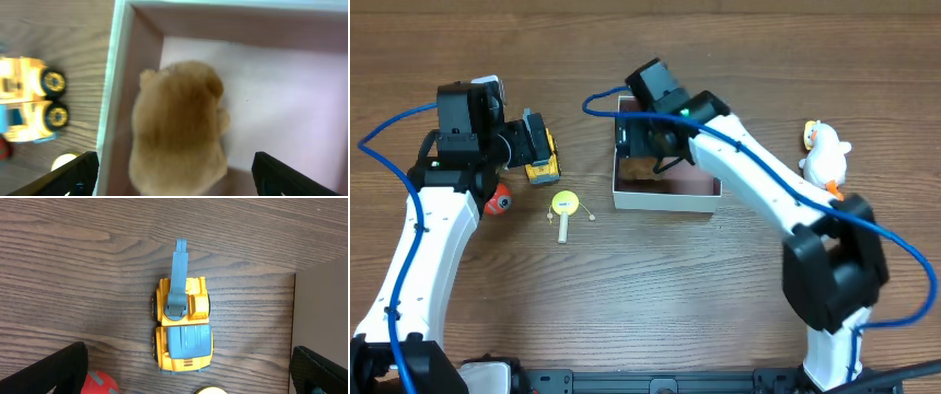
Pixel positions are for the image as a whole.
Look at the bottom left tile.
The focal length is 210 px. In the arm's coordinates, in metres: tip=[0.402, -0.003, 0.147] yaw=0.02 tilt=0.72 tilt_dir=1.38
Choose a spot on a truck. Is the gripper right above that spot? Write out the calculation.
Truck: pixel (179, 317)
Where the gripper would land: (171, 342)
Offset right in the picture ≈ 0.008 m
Offset up in the picture ≈ 0.023 m
Picture right, in the arm's axes = (cos(yaw), sin(yaw)) = (cos(0.02), sin(0.02)) = (1.000, 0.020)
Picture up, in the arm's axes = (-sin(yaw), cos(yaw)) = (-0.020, 1.000)
Move = offset right × picture right + offset up × picture up = 0.008 × (1.000, 0.020) + 0.023 × (-0.020, 1.000) = (0.008, 0.023) m
New position = tip + move = (0.402, -0.003) + (0.008, 0.023) = (0.410, 0.020) m
Distance to move = √(0.008² + 0.023²) = 0.024 m
Lined up (within 0.02 m)? 0.024 ≥ 0.02, so no
